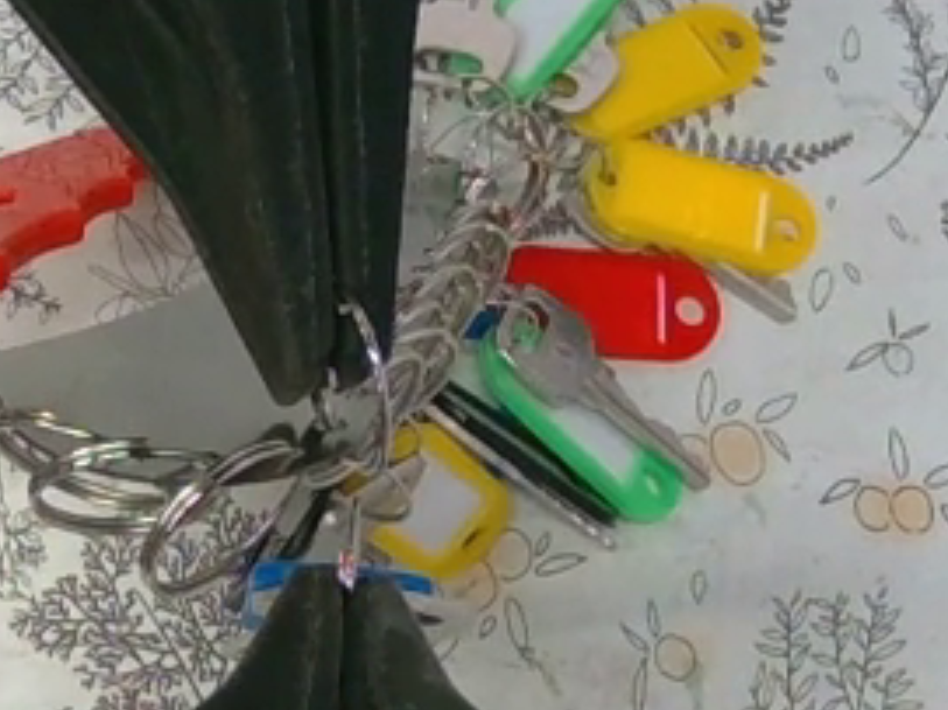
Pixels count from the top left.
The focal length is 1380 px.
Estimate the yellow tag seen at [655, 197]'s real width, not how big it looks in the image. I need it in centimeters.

Approx. 2.0 cm.

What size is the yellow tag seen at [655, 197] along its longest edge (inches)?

Approx. 1.9 in.

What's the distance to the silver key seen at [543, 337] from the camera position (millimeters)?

Approx. 262 mm.

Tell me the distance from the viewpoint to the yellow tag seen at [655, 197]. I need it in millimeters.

Approx. 276 mm.

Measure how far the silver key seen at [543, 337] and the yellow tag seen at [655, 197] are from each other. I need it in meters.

Approx. 0.040 m.

